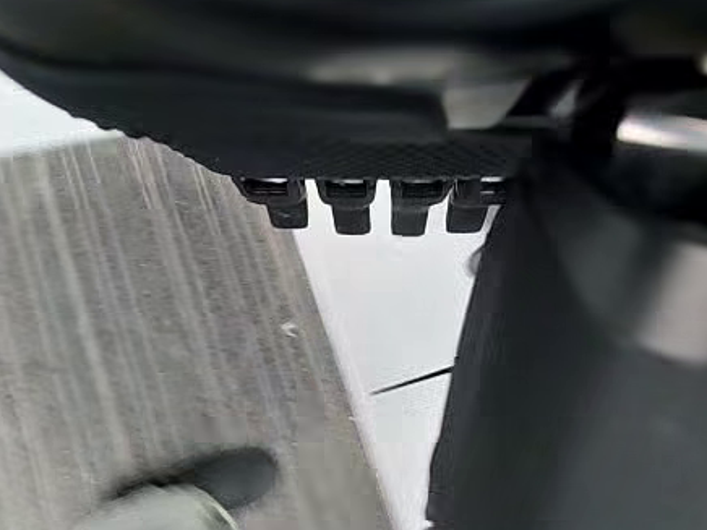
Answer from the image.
From where the picture was taken, the point at (261,148) is about 2.8 in away.
From where the picture was taken, the floor @ (28,386) is about 22.0 in away.
From where the picture was taken, the point at (145,456) is about 22.0 in away.
From where the picture was taken, the point at (278,342) is about 24.5 in away.
From where the picture was taken, the point at (85,180) is about 25.1 in away.
